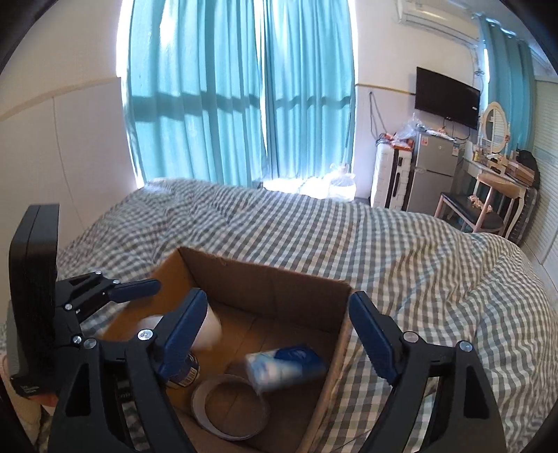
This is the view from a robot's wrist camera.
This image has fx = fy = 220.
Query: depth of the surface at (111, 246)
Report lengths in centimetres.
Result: Maybe 33.5 centimetres.
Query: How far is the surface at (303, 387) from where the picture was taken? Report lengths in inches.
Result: Its depth is about 7.7 inches.
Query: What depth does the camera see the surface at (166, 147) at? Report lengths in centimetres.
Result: Approximately 102.0 centimetres.
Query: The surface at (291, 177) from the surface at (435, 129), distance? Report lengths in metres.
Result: Close to 1.643 metres.
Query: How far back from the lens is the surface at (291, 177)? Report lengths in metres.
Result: The camera is 2.360 metres from the surface at (291, 177).
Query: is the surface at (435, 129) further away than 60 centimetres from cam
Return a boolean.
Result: true
